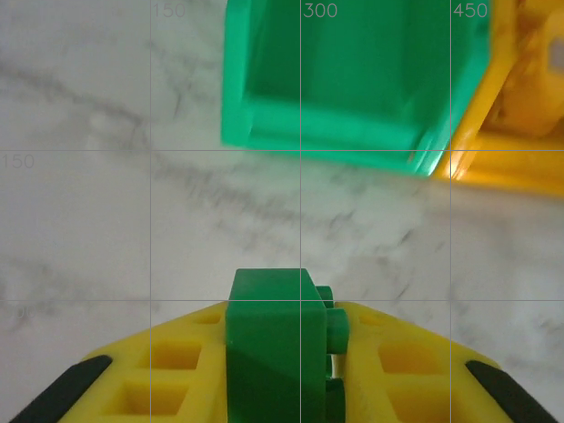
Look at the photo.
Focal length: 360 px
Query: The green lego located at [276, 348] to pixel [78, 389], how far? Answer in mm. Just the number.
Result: 34
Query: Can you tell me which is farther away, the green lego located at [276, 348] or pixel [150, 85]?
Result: pixel [150, 85]
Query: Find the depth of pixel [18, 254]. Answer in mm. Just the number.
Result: 199
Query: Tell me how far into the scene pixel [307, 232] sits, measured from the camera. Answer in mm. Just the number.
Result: 217
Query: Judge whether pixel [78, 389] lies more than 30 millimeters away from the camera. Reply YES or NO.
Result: YES
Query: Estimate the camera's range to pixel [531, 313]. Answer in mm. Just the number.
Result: 222
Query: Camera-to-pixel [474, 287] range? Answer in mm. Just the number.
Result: 222
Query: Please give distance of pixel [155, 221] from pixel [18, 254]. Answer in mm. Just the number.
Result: 76
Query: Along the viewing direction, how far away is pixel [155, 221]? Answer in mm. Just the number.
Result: 209
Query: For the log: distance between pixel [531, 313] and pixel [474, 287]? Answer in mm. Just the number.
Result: 41
